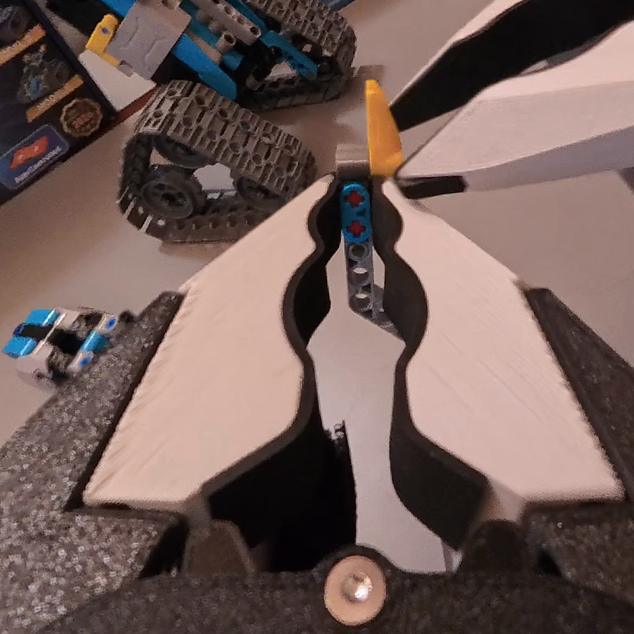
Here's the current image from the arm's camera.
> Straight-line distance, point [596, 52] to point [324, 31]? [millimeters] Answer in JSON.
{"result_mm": 270}
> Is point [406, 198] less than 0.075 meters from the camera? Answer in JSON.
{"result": false}
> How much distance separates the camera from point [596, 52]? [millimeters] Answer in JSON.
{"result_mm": 86}
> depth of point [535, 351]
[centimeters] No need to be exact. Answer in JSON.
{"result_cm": 8}
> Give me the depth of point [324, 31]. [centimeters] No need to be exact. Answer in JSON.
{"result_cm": 32}
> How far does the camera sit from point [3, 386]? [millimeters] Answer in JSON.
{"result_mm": 322}
